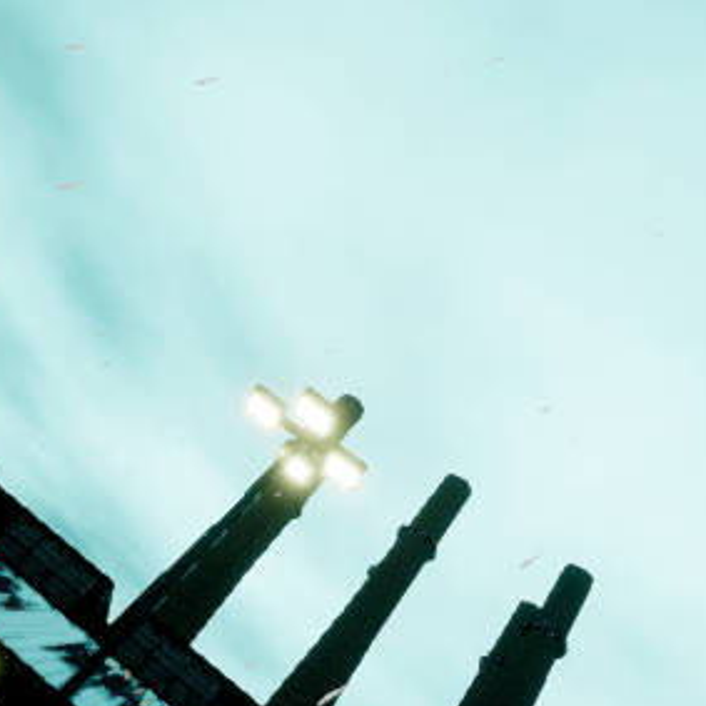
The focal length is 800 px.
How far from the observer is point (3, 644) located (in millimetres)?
19218

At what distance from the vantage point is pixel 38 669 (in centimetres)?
1942

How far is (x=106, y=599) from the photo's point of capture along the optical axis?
30128 mm

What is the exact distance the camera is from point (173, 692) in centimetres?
2812

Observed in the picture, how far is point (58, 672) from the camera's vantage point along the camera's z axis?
20.3 meters

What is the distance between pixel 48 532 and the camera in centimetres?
3020

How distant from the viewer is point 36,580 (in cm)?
2922

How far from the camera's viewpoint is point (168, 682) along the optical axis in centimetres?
2827

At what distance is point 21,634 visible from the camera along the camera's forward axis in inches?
824
